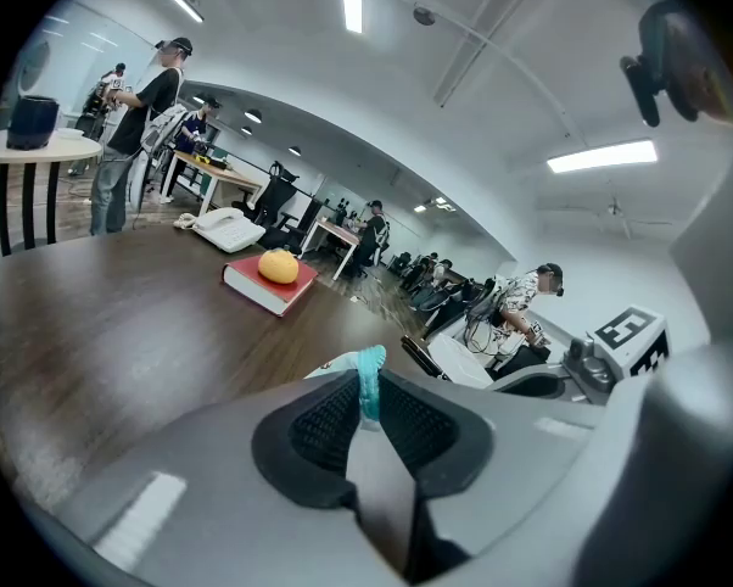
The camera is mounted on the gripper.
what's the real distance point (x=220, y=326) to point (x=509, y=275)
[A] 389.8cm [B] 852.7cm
[A] 389.8cm
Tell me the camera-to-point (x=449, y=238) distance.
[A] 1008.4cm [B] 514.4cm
[B] 514.4cm
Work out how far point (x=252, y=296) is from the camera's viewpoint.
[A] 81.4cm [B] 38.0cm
[B] 38.0cm
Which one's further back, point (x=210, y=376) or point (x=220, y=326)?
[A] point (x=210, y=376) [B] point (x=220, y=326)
[B] point (x=220, y=326)
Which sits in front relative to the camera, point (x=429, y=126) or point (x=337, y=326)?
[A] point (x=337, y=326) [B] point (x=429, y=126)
[A] point (x=337, y=326)
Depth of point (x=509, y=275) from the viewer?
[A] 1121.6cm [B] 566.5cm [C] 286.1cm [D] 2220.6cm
[C] 286.1cm
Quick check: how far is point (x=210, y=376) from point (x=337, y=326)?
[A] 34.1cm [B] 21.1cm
[A] 34.1cm
